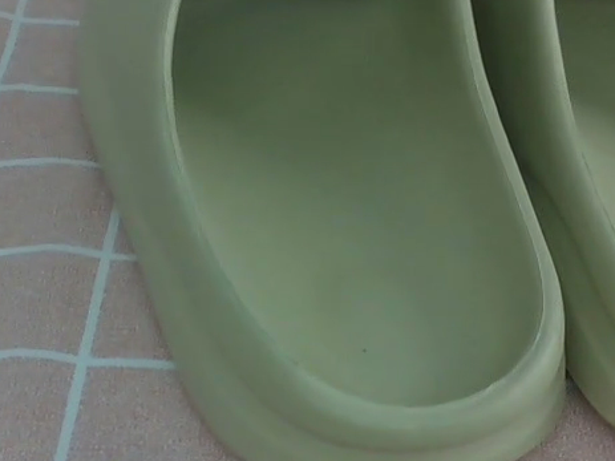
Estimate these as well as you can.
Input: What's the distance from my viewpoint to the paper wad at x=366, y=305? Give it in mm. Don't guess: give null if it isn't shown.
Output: null
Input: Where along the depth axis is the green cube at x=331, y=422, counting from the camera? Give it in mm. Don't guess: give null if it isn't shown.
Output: null
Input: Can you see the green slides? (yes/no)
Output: Yes.
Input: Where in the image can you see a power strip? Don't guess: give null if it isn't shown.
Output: null
